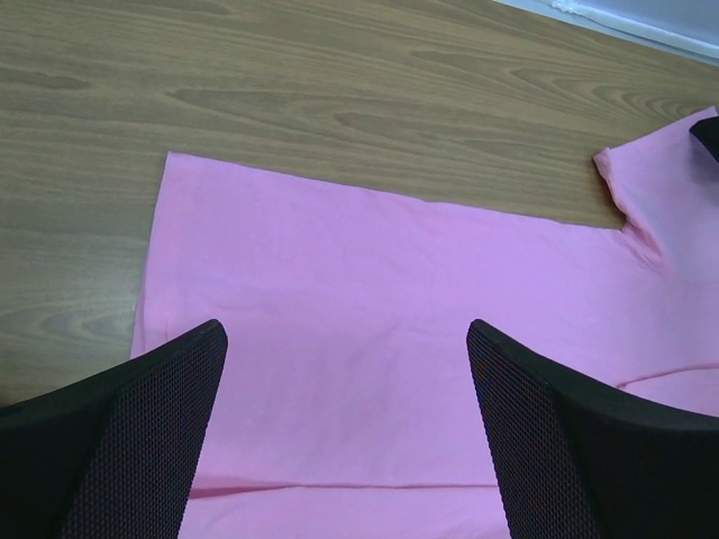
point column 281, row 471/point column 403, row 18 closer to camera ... Point column 281, row 471.
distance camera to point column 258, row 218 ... 322 millimetres.
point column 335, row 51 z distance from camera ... 352 millimetres.
